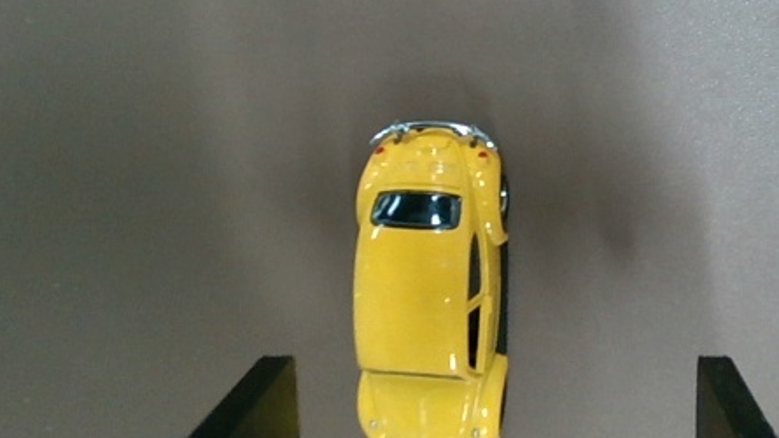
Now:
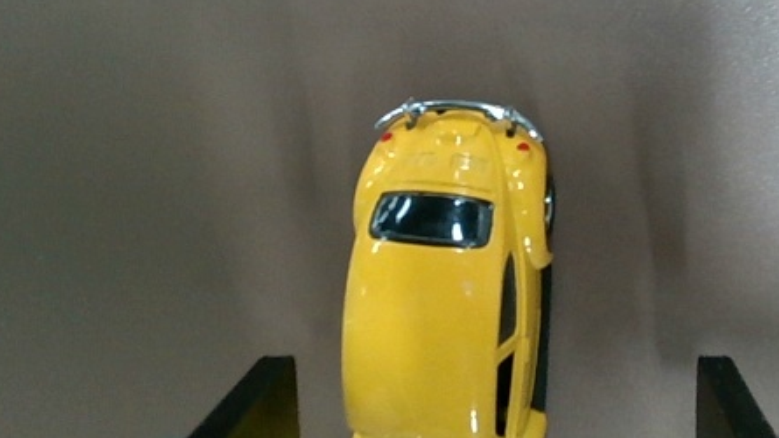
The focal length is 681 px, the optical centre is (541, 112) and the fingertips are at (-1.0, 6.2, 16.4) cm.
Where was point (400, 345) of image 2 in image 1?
[396, 306]
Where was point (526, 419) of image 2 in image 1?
[491, 359]
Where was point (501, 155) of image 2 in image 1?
[466, 161]
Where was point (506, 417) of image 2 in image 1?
[476, 354]
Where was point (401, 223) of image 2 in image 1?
[394, 214]
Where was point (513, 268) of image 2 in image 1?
[478, 244]
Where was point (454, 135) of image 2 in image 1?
[430, 148]
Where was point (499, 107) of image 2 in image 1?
[464, 125]
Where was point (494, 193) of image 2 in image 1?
[462, 189]
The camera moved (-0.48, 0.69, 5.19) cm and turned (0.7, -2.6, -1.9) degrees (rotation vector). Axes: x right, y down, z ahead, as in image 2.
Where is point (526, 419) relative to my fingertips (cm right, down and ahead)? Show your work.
Match in image 1: (491, 359)
Lens distortion: small
Corrected for the turn = (491, 359) rotated by (-0.7, 2.6, 1.9) degrees = (514, 367)
Shift in y = 367 - 419 = -52 px
Pixels from centre = 367 - 112 = 255 px
Depth = (focal length × move down - pixels from centre × move ahead) / shift = (681 × 0.69 - 255 × 5.19) / (-52) = (469.89 - 1323.45) / (-52) = -853.56 / (-52) = 16.4 cm
Right of the camera = (x - centre x) × depth / focal length = (526 - 541) × 16.4 / 681 = -0.4 cm
Down from the camera = (y - centre y) × depth / focal length = (419 - 112) × 16.4 / 681 = 7.4 cm
From the fingertips = (right, down, depth) - fingertips = (-0.4, 7.4, 16.4) - (-1.0, 6.2, 16.4) = (0.6, 1.2, 0.0) cm
Would closing now pinch that exact spot? maybe
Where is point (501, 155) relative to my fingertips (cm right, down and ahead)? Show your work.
Match in image 1: (466, 161)
Lens distortion: small
Corrected for the turn = (466, 161) rotated by (-0.7, 2.6, 1.9) degrees = (495, 167)
Shift in y = 167 - 155 = 12 px
Pixels from centre = 167 - 112 = 55 px
Depth = (focal length × move down - pixels from centre × move ahead) / shift = (681 × 0.69 - 55 × 5.19) / 12 = (469.89 - 285.45) / 12 = 184.44 / 12 = 15.4 cm
Right of the camera = (x - centre x) × depth / focal length = (501 - 541) × 15.4 / 681 = -0.9 cm
Down from the camera = (y - centre y) × depth / focal length = (155 - 112) × 15.4 / 681 = 1.0 cm
From the fingertips = (right, down, depth) - fingertips = (-0.9, 1.0, 15.4) - (-1.0, 6.2, 16.4) = (0.1, -5.2, -1.0) cm
Would closing now pinch that exact spot? no
